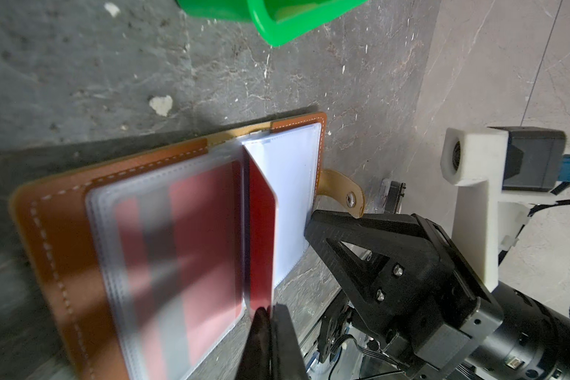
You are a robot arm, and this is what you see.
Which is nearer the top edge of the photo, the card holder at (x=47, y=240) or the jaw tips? the card holder at (x=47, y=240)
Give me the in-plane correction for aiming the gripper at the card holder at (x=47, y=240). 5.8cm left / 4.6cm up
